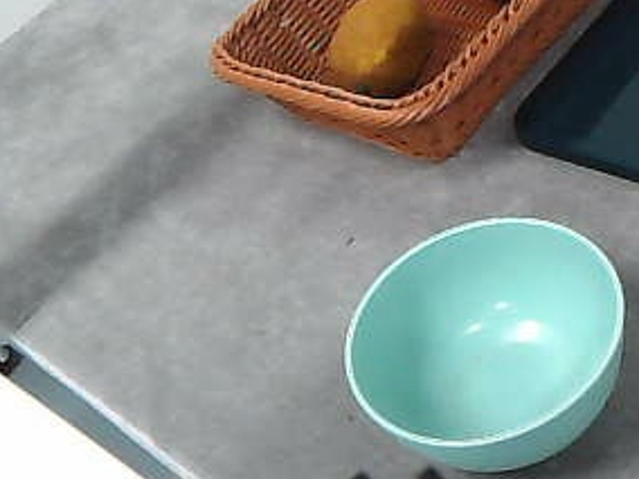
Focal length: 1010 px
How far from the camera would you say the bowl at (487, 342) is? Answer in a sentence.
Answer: The bowl at (487, 342) lies at roughly 46.9 centimeters from the camera.
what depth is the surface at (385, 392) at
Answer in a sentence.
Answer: The range from the camera to the surface at (385, 392) is 43.4 centimeters.
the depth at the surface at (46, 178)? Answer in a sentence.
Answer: The estimated depth of the surface at (46, 178) from the camera is 73.5 centimeters.
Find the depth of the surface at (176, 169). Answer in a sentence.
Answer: From the viewpoint of this photo, the surface at (176, 169) is 67.9 centimeters away.
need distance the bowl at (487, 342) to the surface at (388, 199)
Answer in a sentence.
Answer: The segment joining the bowl at (487, 342) and the surface at (388, 199) has a length of 13.6 centimeters.
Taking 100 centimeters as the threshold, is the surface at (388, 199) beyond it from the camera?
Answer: nope
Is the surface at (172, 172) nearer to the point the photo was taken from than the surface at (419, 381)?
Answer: nope
